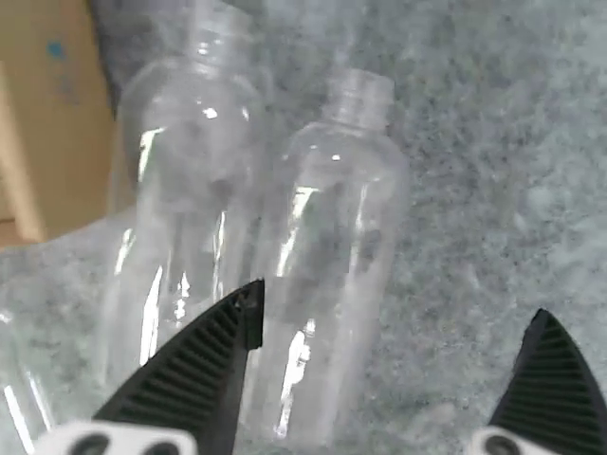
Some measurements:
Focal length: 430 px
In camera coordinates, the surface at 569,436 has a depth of 3 in.
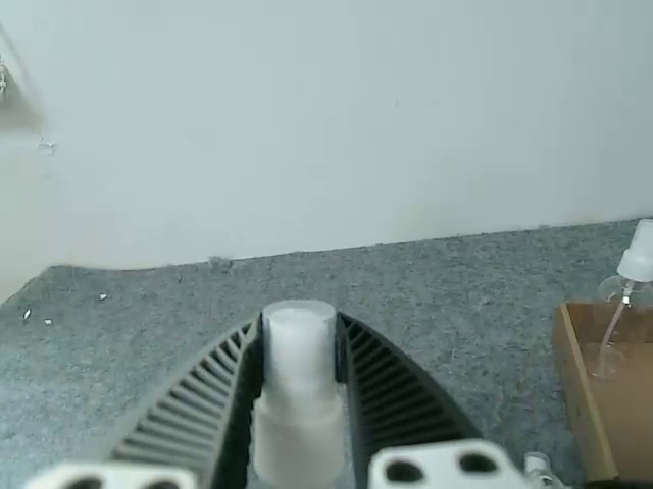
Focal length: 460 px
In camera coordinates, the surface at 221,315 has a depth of 22 in.
